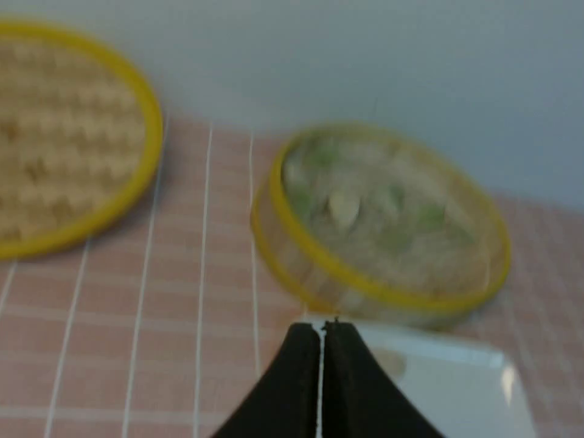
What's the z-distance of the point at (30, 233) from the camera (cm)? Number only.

42.0

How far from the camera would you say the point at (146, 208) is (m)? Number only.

0.526

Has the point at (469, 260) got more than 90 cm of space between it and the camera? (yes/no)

No.

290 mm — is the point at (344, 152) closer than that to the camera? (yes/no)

No.

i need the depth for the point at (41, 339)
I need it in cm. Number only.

39.7

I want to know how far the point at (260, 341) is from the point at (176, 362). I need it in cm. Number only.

7.7

